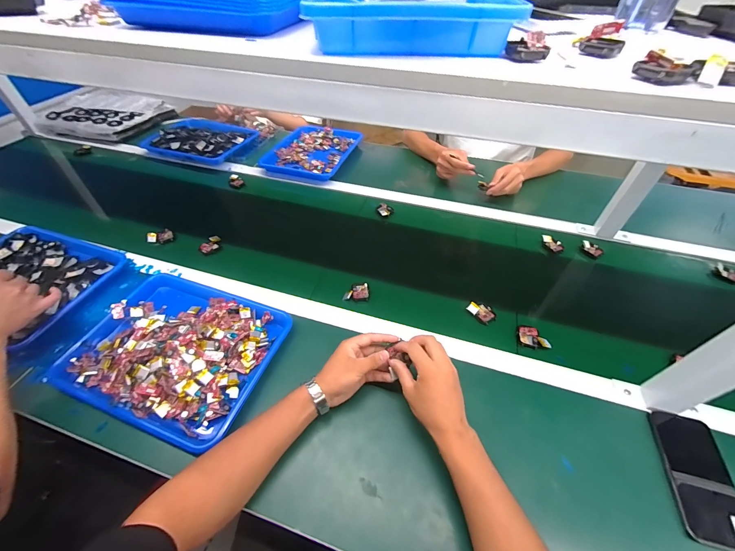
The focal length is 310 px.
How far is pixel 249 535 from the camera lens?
55.5cm

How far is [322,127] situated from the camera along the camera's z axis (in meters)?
1.077

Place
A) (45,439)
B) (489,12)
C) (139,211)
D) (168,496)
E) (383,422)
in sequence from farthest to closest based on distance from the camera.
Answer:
(139,211), (45,439), (383,422), (168,496), (489,12)

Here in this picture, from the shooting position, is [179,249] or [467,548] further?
[179,249]

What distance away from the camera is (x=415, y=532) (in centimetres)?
38.7

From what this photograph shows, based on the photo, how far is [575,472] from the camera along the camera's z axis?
1.383 ft

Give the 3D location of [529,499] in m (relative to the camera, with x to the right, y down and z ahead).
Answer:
(0.211, 0.293, 0.406)

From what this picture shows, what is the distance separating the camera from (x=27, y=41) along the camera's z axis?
396 mm

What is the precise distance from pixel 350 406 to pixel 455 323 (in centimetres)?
25.5

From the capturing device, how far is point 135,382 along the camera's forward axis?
0.480m

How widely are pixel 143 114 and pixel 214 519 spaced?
1.272m

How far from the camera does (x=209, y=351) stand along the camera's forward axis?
51.5 cm

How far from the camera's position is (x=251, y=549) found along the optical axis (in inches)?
21.25

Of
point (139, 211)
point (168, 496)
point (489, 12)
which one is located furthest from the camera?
point (139, 211)

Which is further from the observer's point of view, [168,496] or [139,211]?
[139,211]

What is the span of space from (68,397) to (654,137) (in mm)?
818

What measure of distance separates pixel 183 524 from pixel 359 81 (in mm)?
515

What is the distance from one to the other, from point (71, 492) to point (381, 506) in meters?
0.537

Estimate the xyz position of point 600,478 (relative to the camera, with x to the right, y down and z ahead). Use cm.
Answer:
(31.3, 27.2, 41.7)

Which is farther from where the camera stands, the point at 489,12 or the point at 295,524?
the point at 295,524

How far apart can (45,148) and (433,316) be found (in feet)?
4.799

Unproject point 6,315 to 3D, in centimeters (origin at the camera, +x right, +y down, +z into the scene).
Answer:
(-52.3, 5.8, 45.1)

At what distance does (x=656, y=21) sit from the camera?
0.395 meters
